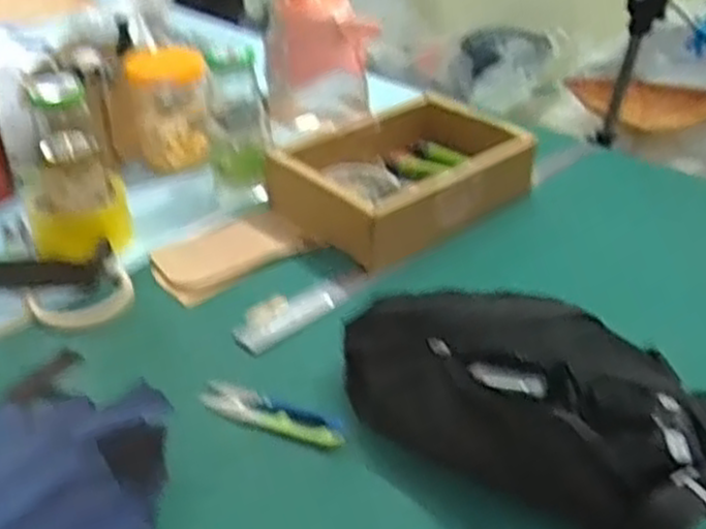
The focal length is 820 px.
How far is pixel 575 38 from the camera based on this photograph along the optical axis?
1.925m

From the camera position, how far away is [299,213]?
2.681 feet

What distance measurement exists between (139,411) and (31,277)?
0.239m

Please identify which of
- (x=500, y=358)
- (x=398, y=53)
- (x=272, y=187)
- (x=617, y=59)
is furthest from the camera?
(x=398, y=53)

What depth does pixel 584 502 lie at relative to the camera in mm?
509

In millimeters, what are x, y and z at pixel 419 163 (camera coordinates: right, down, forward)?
(73, -111, 901)

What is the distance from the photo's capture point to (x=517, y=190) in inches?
33.72

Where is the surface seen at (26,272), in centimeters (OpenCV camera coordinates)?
(-30.2, 0.7, 75.2)

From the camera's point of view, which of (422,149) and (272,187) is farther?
(422,149)

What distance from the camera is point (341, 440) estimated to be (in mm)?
593

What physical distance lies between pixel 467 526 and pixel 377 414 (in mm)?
99

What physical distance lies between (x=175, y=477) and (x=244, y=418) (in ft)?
0.234

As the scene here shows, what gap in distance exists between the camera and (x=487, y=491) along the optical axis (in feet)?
1.779

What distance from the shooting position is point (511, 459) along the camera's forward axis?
0.535m

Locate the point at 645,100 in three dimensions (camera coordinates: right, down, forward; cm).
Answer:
(58.9, -33.0, 164.7)

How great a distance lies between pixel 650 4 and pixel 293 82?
2.822 ft

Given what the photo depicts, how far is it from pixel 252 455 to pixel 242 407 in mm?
48

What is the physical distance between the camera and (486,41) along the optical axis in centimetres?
214.8

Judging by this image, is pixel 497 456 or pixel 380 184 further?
pixel 380 184

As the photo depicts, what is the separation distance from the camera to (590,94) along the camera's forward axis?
5.388 ft

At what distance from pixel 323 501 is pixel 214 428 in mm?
105

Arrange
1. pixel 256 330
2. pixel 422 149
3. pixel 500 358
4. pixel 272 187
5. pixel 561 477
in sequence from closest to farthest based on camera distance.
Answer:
pixel 561 477, pixel 500 358, pixel 256 330, pixel 272 187, pixel 422 149

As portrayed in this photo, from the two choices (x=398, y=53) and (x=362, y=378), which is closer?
(x=362, y=378)
